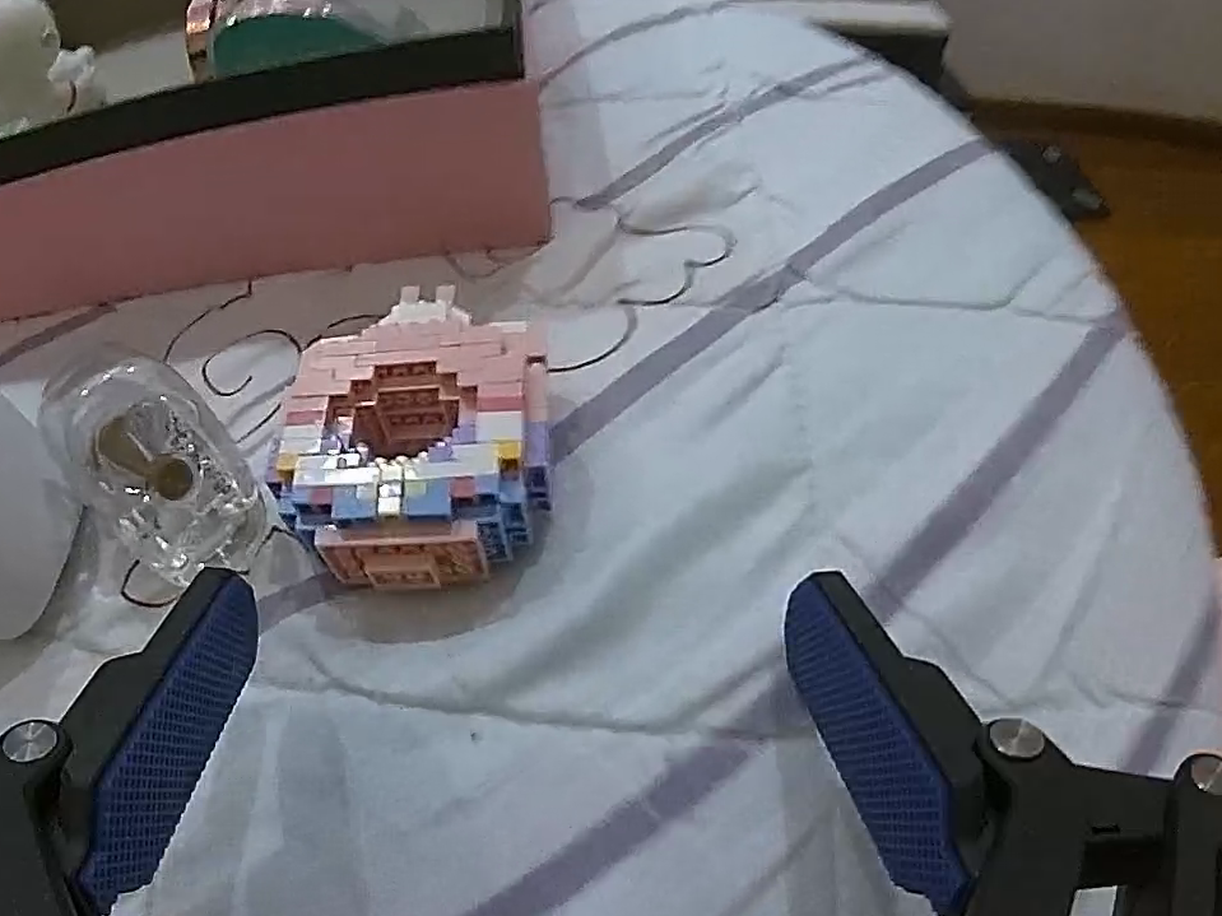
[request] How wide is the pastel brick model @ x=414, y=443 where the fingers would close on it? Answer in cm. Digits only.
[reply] 4.6
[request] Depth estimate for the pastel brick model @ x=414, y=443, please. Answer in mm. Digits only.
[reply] 133
